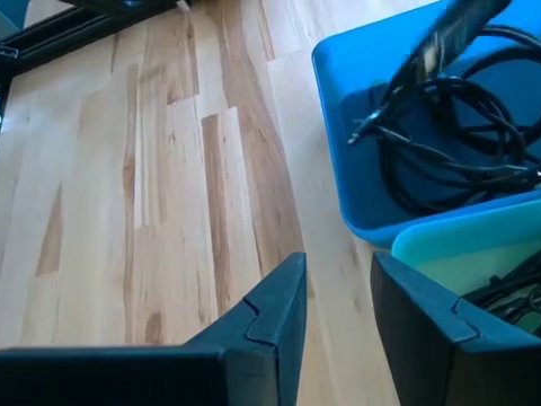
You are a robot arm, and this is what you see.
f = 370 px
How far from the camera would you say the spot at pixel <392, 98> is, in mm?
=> 320mm
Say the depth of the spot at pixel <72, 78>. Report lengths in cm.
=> 56.3cm
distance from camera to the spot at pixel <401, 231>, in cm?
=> 23.0cm
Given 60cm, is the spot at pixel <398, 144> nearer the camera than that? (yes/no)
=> yes
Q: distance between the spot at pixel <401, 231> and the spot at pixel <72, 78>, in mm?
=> 539mm
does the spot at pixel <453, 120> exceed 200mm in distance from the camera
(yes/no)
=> yes
